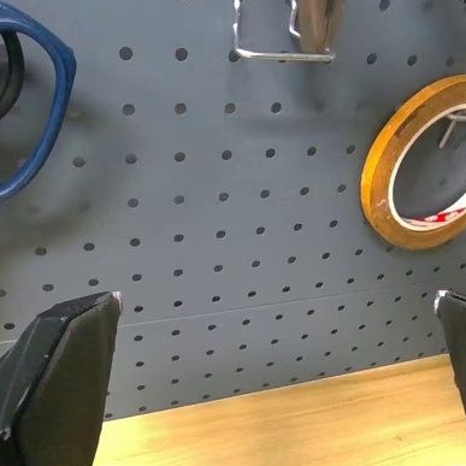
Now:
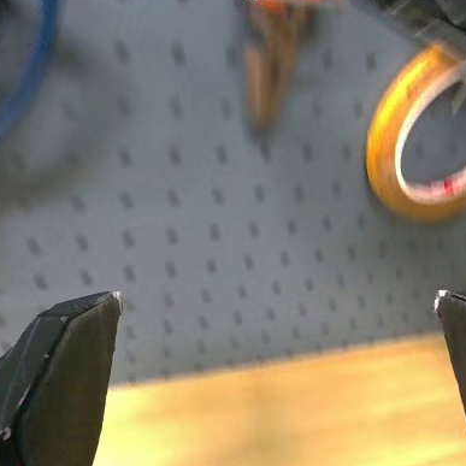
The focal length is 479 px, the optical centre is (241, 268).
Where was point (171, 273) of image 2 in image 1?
[177, 306]
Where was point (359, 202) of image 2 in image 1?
[356, 235]
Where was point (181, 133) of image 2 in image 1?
[184, 178]
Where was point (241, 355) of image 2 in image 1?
[246, 381]
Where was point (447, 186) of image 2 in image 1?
[439, 213]
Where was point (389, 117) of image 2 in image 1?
[379, 154]
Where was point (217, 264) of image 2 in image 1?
[221, 296]
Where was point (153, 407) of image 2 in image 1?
[162, 434]
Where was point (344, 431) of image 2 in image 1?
[348, 455]
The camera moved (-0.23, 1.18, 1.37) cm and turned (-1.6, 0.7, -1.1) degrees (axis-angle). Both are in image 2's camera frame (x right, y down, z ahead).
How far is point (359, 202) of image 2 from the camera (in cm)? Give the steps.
In image 1: (356, 235)
Lens distortion: small
Without the rotation = (356, 235) rotated by (1.6, -0.7, 1.1) degrees = (351, 224)
Parallax in y = 224 - 202 = 22 px
Pixels from centre = 224 - 268 = -44 px
Depth = (focal length * move down - pixels from centre * move ahead) / parallax = (479 * 1.18 - (-44) * 1.37) / 22 = (565.22 - (-60.28)) / 22 = 625.5 / 22 = 28.4 cm
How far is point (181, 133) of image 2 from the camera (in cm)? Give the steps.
In image 1: (184, 178)
Lens distortion: small
Without the rotation = (184, 178) rotated by (1.6, -0.7, 1.1) degrees = (180, 163)
Parallax in y = 163 - 133 = 30 px
Pixels from centre = 163 - 268 = -105 px
Depth = (focal length * move down - pixels from centre * move ahead) / parallax = (479 * 1.18 - (-105) * 1.37) / 30 = (565.22 - (-143.85)) / 30 = 709.07 / 30 = 23.6 cm
